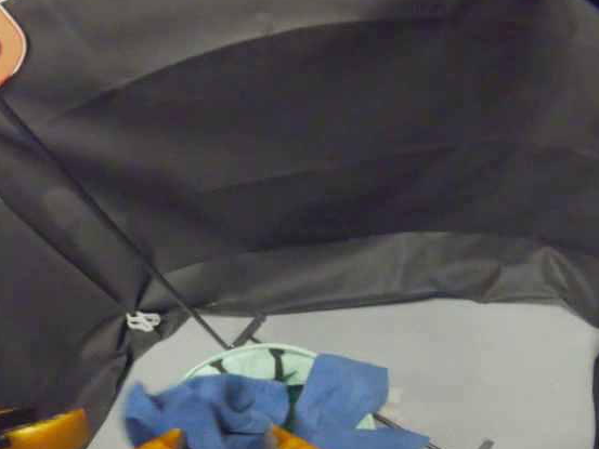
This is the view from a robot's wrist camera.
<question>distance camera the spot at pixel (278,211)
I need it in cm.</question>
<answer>It's about 76.4 cm away.</answer>
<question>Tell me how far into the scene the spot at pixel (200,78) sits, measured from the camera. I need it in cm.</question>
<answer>Roughly 54.4 cm from the viewpoint.</answer>
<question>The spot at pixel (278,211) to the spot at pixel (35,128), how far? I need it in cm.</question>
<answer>It comes to 60.0 cm.</answer>
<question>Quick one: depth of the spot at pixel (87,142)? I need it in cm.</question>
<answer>It's roughly 63.5 cm from the lens.</answer>
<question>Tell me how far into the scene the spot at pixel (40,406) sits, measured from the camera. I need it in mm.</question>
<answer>Roughly 763 mm.</answer>
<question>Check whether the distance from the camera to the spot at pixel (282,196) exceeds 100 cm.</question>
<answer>No.</answer>
